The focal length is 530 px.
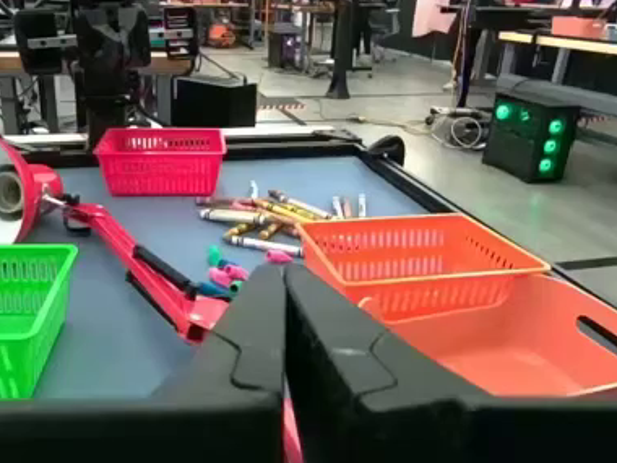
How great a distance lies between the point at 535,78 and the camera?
343.7cm

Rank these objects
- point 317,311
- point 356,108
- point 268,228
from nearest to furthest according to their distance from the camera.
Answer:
point 317,311, point 268,228, point 356,108

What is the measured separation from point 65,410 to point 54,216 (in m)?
0.571

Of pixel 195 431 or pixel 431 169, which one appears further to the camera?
pixel 431 169

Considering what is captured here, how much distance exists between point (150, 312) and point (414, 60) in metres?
4.861

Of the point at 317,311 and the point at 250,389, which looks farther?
the point at 317,311

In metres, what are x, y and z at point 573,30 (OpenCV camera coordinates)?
(1.386, -1.071, 2.977)

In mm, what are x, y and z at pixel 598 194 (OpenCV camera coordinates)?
(1500, -202, 3017)

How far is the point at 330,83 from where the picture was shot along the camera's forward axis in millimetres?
4329

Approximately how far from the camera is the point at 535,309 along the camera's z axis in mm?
387

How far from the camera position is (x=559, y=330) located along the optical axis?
37.2 centimetres

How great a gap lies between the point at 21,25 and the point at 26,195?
0.184m

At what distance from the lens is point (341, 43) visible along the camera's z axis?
4.043 m

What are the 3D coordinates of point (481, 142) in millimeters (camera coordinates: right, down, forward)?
(1088, -579, 3567)

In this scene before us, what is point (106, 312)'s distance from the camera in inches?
15.26

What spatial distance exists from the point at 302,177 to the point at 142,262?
1.157 feet

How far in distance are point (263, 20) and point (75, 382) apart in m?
4.321

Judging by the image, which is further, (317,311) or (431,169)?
(431,169)

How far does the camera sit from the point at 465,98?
3.850 metres

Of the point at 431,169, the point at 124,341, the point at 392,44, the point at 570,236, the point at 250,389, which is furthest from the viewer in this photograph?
the point at 392,44

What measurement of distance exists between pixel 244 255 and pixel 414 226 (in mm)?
154

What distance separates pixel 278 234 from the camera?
0.546 metres

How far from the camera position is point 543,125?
2.995m
